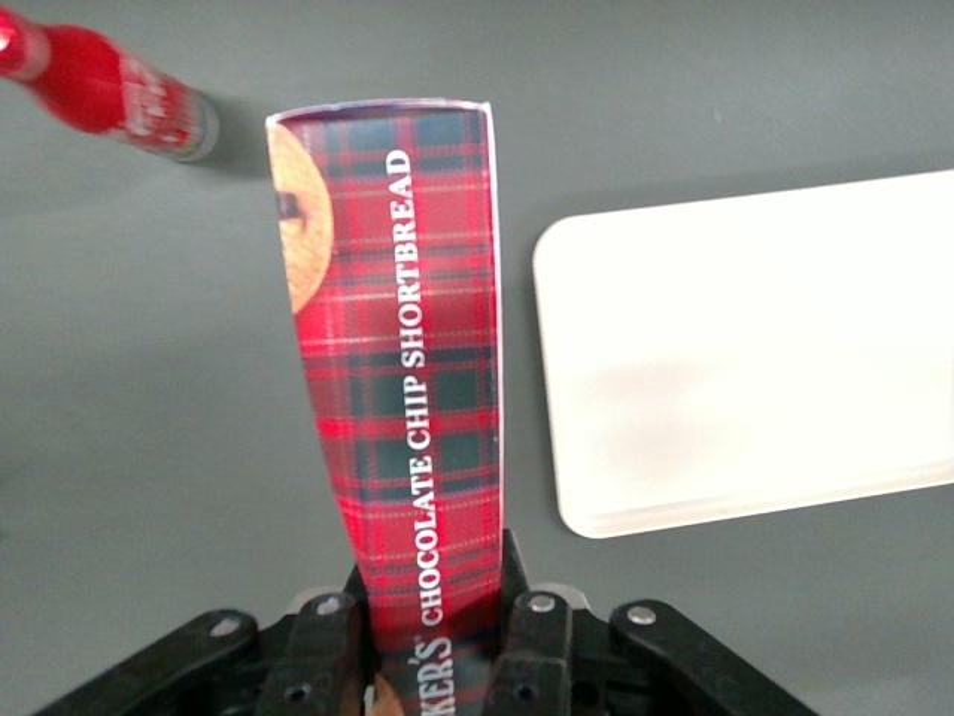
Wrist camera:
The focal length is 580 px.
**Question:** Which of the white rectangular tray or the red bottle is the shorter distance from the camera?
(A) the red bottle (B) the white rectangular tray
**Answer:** (A) the red bottle

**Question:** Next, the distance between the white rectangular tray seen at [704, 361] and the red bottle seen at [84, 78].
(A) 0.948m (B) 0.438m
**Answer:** (B) 0.438m

